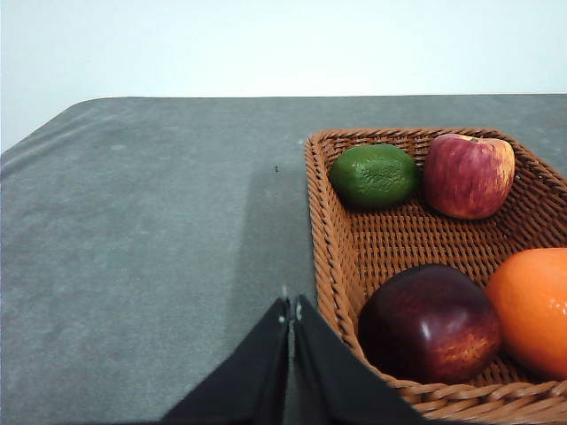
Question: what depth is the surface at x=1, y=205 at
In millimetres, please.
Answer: 405 mm.

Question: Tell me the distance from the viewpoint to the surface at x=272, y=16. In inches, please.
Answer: 25.6 in.

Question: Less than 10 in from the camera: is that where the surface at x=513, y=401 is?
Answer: Yes.

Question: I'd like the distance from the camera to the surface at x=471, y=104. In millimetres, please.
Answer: 680 mm.

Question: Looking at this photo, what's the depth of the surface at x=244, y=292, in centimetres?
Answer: 29.9 cm.

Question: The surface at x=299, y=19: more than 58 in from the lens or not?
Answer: No.

